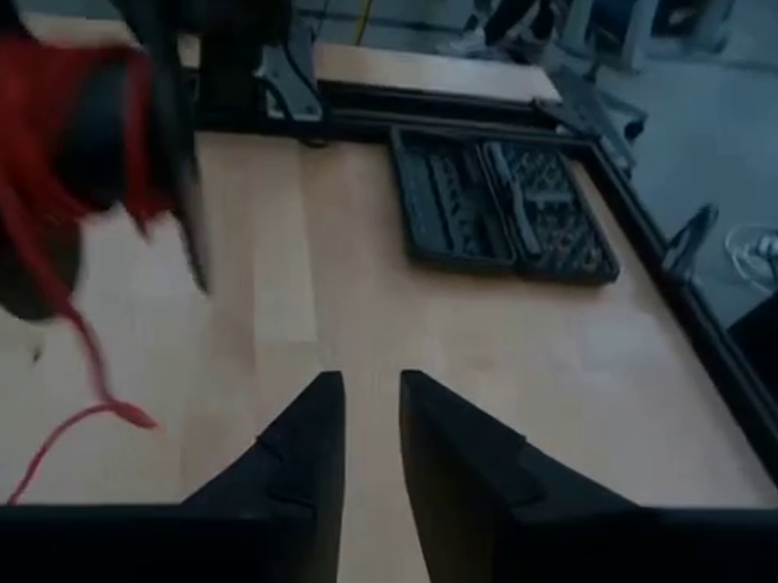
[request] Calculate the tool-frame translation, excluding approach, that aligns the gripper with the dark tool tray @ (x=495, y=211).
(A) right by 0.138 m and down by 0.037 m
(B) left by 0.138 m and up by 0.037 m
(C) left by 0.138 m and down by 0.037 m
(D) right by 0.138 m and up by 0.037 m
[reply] (A)
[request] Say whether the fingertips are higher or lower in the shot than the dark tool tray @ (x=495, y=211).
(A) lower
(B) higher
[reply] (A)
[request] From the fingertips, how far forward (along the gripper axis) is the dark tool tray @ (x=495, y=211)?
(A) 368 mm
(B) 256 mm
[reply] (A)
